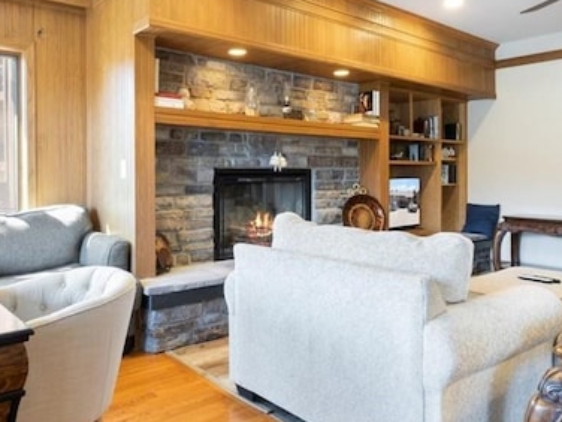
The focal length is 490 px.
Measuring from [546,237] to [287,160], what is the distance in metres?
3.28

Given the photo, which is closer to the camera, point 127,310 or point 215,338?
point 127,310

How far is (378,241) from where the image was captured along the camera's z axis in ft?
7.12

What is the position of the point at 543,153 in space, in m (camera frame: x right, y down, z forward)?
(2.93, -0.67, 5.92)

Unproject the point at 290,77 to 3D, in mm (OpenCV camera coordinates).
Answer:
(81, -1276, 4626)

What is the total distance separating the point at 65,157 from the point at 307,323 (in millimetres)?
2566

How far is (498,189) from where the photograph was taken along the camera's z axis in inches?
248

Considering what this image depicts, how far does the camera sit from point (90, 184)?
3856 millimetres

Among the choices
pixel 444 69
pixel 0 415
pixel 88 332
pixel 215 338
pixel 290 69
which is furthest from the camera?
pixel 444 69

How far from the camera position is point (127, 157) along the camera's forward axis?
3307 mm

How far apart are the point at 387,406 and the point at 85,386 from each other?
3.69ft

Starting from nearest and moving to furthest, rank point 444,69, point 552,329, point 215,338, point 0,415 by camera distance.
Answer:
point 0,415
point 552,329
point 215,338
point 444,69

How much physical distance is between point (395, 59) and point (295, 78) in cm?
99

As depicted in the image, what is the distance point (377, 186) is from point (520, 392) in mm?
3116

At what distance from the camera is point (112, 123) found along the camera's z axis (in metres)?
3.48

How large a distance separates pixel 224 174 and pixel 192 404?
2110 mm

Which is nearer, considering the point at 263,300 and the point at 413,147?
the point at 263,300

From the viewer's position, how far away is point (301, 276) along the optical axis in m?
2.25

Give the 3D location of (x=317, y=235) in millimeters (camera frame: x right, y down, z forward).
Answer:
(166, 114, 2390)

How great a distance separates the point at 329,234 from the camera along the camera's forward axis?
2.35m

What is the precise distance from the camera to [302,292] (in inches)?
88.7

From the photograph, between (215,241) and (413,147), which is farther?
(413,147)

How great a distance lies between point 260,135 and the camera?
4457mm
